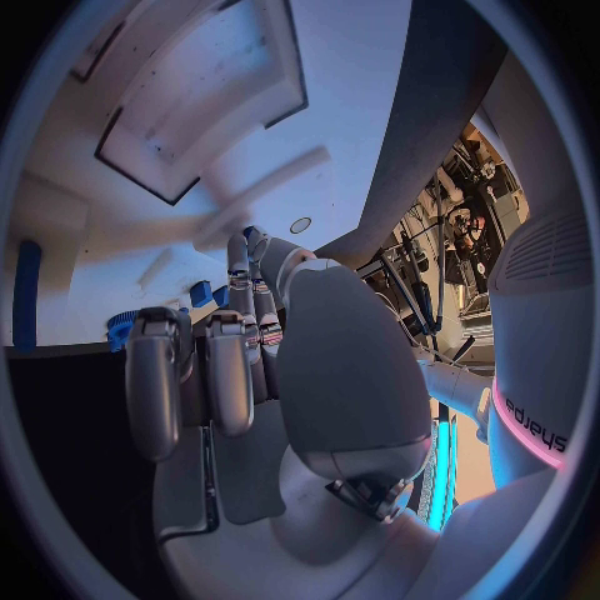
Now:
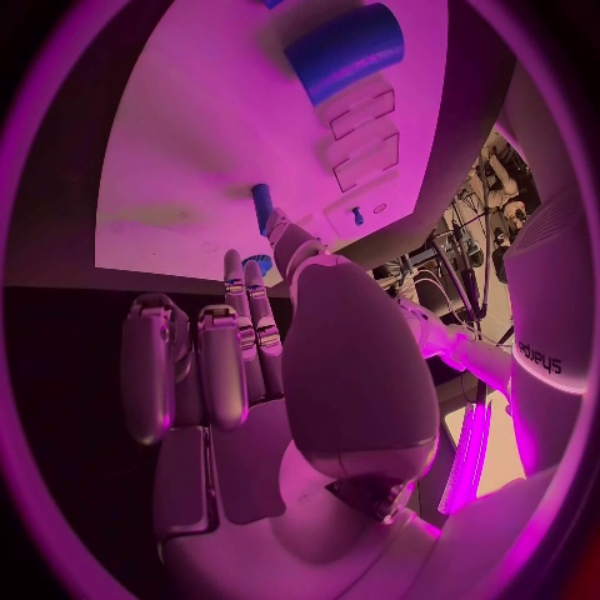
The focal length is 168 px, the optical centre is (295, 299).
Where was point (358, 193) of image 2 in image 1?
[243, 200]
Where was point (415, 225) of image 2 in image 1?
[362, 241]
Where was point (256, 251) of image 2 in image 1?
[120, 309]
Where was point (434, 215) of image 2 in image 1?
[384, 231]
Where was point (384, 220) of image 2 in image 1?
[314, 241]
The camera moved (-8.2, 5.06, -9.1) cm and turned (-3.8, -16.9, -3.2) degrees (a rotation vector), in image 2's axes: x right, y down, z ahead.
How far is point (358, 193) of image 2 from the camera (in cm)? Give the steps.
Same point in image 1: (243, 200)
Lens distortion: too large to triangulate
Estimated depth ≈ 19.3 cm
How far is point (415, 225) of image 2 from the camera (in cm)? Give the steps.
Same point in image 1: (362, 241)
Lens distortion: too large to triangulate
Estimated depth ≈ 36.8 cm
